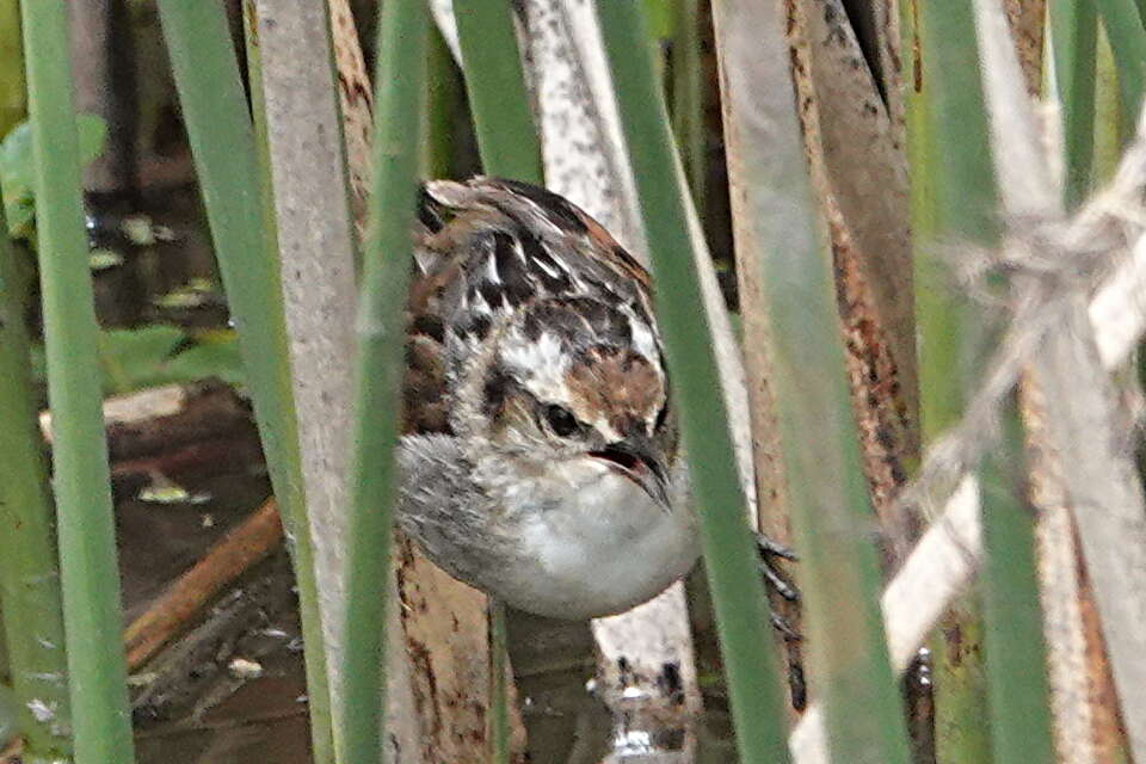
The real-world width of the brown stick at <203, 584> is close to five millimetres.
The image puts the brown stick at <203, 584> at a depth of four hundred fifty millimetres.
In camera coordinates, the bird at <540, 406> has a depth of three hundred eighty-five millimetres.
